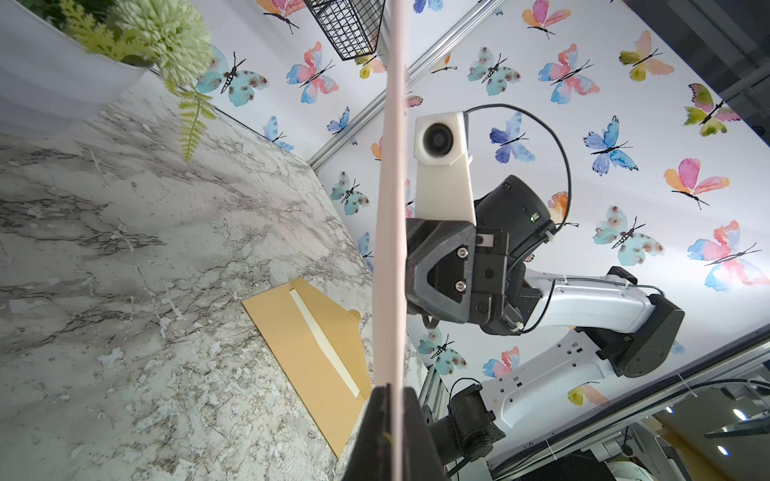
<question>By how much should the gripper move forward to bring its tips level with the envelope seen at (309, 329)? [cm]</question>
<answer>approximately 25.7 cm</answer>
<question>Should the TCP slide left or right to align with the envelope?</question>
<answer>left</answer>
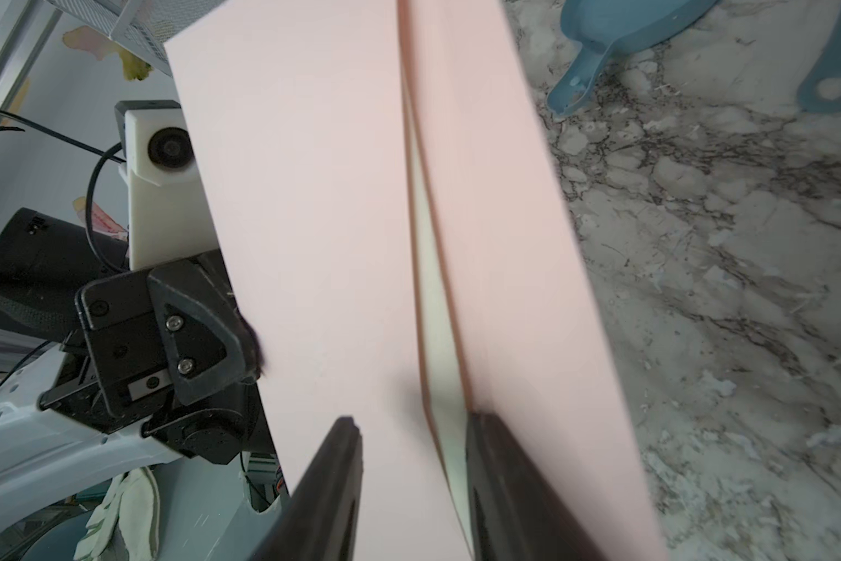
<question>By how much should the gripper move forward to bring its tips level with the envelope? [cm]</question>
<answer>approximately 1.4 cm</answer>
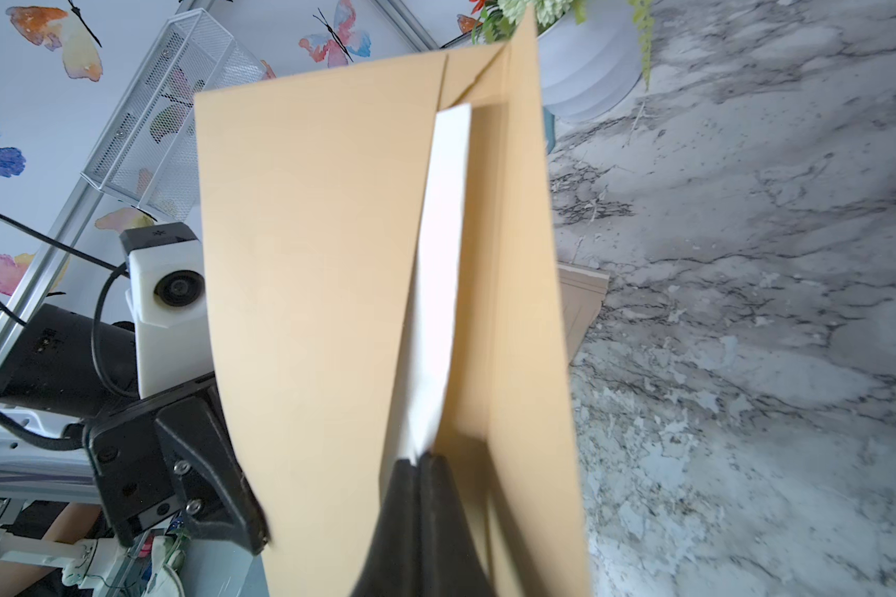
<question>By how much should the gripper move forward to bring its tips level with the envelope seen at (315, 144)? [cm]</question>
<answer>approximately 4.1 cm</answer>
